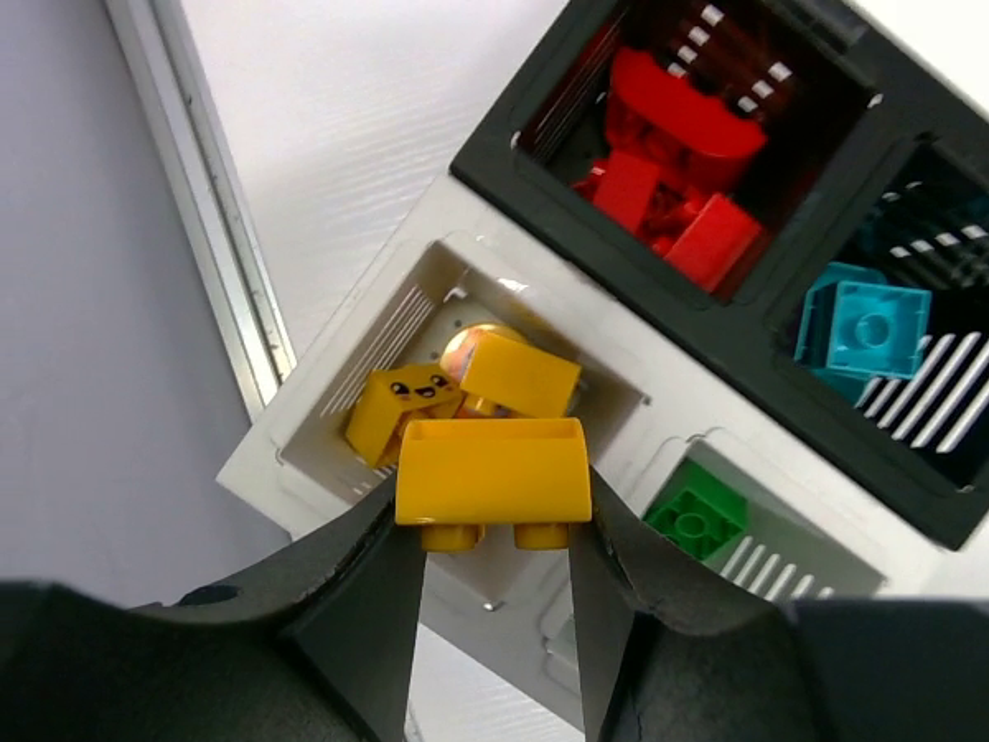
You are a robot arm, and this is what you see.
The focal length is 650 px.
Measure how far the green brick is from the gripper's fingertips.
1. 2.7 inches 2. 5.7 inches 3. 25.7 inches 4. 12.1 inches
-> 2.
What is the Euclidean distance from the gripper fingertips to the black container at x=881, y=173?
1. 2.3 inches 2. 3.5 inches 3. 1.5 inches 4. 5.5 inches
-> 4.
